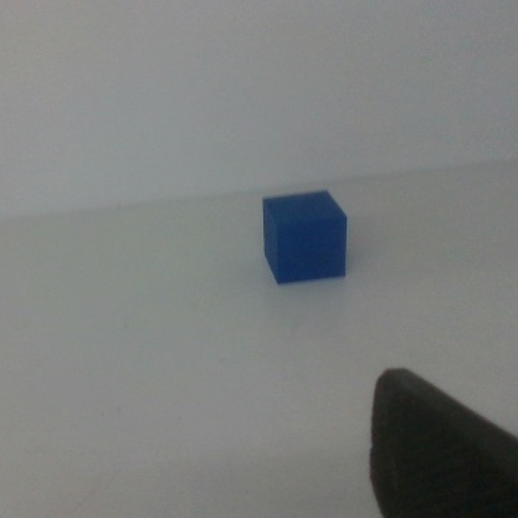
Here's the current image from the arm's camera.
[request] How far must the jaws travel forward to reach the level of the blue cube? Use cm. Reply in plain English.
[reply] The fingertips would draw even with the blue cube after a forward move of 33.9 cm.
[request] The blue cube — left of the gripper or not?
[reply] no
